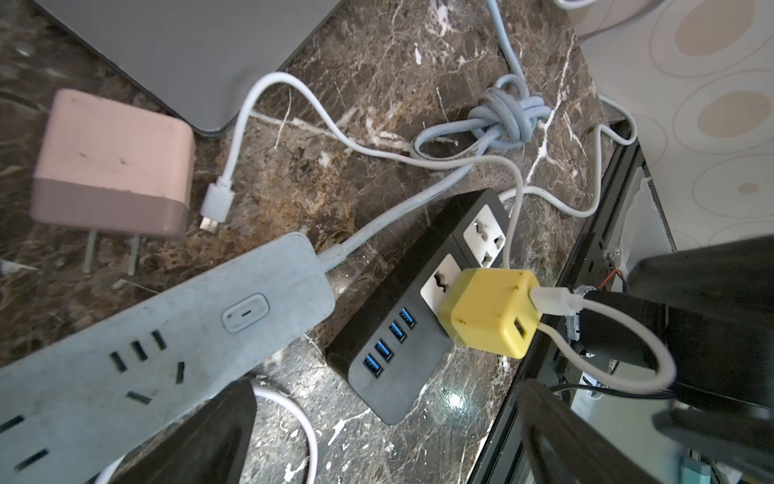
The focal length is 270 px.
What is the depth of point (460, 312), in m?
0.15
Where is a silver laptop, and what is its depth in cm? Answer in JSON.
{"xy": [194, 51], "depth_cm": 12.4}
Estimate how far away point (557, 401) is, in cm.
8.0
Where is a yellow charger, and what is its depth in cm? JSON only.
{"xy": [487, 313], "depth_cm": 13.9}
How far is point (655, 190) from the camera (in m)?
0.45
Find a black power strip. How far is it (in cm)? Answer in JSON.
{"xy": [388, 350], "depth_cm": 15.0}
